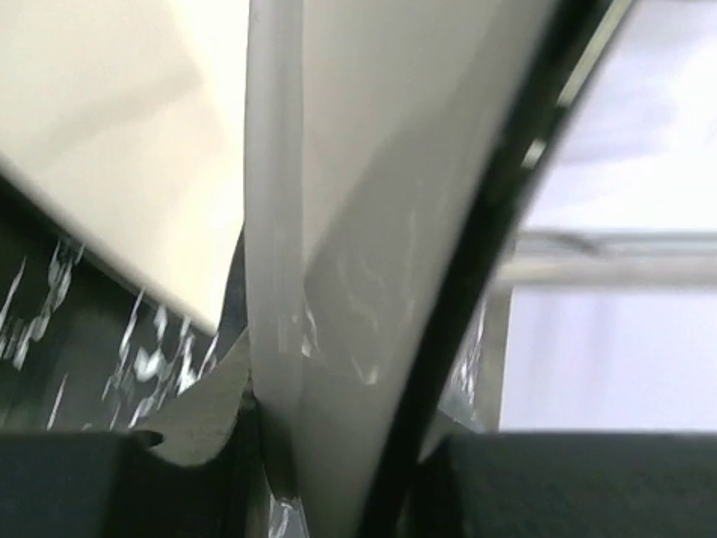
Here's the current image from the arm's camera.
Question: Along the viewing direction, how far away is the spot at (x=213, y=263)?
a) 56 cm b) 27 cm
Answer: b

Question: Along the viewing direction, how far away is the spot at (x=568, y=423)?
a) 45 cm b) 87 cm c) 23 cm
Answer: b

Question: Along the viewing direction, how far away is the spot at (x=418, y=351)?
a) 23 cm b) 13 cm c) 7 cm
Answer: c

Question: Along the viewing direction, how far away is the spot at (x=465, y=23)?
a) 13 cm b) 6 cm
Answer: b

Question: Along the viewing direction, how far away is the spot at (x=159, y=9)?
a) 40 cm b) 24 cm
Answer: b

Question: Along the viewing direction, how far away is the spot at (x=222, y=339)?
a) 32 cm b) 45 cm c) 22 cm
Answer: a

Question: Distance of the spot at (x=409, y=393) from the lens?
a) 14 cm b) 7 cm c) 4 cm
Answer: b

